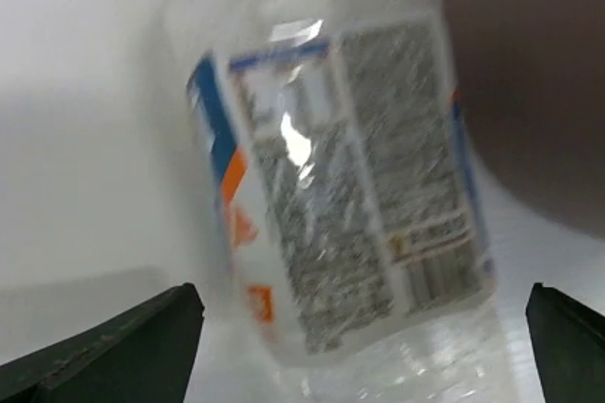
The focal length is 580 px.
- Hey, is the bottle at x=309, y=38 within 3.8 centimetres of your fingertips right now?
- no
